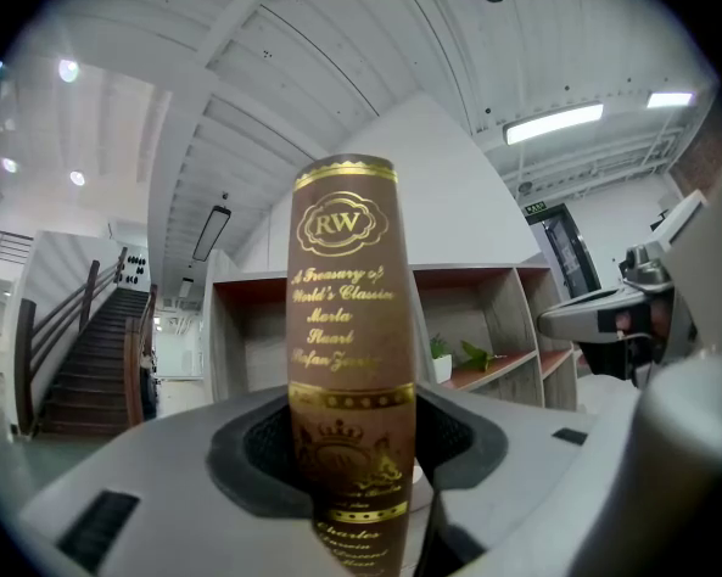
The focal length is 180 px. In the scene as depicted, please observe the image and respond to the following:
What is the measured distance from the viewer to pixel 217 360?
20.4 cm

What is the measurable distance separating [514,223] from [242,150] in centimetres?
208.1

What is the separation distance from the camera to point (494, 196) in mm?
697

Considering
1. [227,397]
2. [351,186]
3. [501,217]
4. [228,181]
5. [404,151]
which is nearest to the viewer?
[351,186]

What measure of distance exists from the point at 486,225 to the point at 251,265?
2.358 metres

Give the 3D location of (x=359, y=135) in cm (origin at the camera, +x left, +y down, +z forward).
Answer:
(0.0, -130.3, 130.8)

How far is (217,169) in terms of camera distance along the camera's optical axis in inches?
52.78

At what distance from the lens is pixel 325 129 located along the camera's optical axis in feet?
4.238

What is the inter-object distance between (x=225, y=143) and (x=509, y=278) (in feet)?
6.995

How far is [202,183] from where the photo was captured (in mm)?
1403

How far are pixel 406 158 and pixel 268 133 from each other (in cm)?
120.9

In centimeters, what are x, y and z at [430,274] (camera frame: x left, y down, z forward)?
(-13.2, -2.7, 33.9)

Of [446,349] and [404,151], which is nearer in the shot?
[446,349]

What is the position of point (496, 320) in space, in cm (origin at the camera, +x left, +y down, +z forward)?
(-36.9, 8.6, 43.6)

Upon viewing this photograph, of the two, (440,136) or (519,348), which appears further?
(440,136)

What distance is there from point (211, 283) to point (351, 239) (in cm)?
26.1

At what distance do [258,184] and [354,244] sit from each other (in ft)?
7.372

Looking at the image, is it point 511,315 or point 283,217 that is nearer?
point 511,315

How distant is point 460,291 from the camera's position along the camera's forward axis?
478 millimetres

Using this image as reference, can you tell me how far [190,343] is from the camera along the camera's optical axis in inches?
150.12

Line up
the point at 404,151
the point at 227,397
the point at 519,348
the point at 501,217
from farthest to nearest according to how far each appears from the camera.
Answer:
the point at 404,151 > the point at 501,217 > the point at 519,348 > the point at 227,397

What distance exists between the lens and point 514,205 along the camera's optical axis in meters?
0.643

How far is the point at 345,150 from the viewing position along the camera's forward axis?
137.5 centimetres
